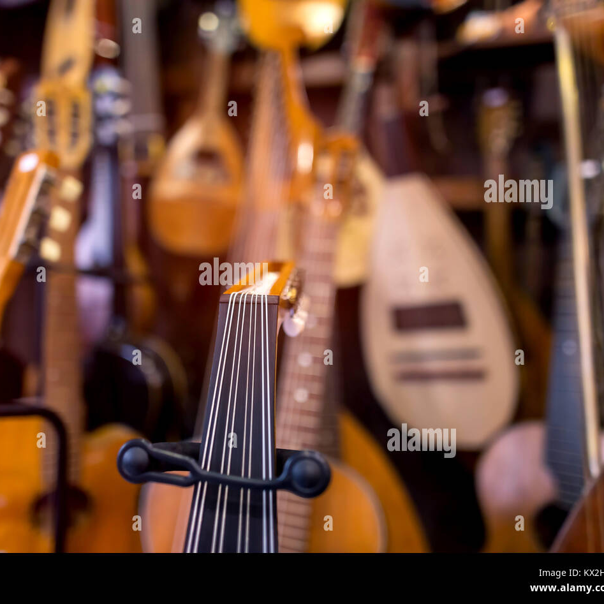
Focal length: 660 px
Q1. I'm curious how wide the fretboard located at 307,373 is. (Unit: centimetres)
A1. 5.7

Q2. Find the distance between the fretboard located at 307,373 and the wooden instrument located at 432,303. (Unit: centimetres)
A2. 31.7

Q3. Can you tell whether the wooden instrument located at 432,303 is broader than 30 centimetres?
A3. No.

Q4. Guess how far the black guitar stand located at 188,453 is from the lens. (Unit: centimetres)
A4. 55.7

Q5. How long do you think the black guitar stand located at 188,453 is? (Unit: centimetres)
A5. 17.0

